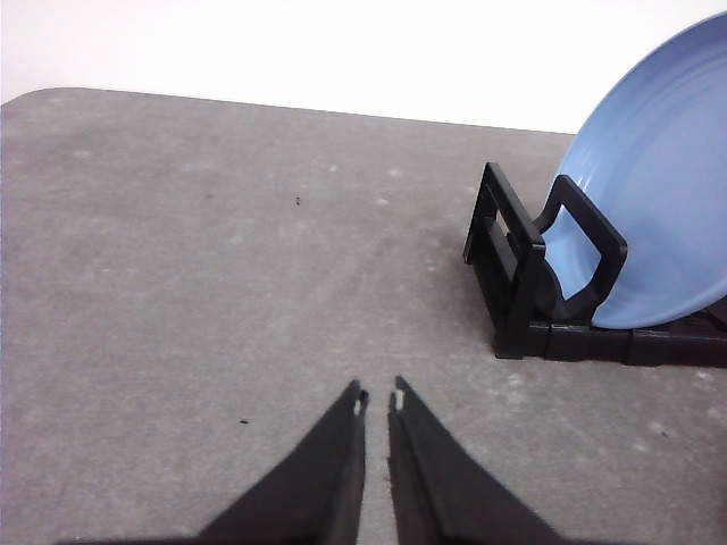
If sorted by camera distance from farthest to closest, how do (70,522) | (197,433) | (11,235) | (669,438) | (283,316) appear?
(11,235) > (283,316) > (669,438) > (197,433) > (70,522)

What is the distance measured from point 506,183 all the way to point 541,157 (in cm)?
32.8

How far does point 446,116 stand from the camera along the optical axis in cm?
71.5

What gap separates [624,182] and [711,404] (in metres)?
0.160

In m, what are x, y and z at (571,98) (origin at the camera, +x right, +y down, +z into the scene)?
(0.264, -0.237, 0.707)

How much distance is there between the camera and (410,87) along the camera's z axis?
69.3 cm

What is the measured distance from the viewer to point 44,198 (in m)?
0.419

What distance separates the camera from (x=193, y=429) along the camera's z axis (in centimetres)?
24.6

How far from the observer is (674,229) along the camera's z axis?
0.317 m

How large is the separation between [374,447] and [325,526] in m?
0.185

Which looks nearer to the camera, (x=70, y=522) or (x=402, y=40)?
(x=70, y=522)

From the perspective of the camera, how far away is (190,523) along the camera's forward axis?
0.681 ft

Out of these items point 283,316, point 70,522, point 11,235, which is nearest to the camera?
point 70,522

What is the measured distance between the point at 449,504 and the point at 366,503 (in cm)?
16.3

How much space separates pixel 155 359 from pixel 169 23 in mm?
523

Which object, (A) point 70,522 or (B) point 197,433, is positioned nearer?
(A) point 70,522

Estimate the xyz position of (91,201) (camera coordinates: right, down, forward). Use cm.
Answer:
(-23.4, -5.7, 42.3)

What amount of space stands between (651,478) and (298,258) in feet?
0.848

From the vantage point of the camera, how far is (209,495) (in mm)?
219

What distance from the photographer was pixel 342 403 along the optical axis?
110 mm

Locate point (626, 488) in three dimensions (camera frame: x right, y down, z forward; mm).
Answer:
(117, 103, 245)

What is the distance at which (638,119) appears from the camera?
37.6 cm
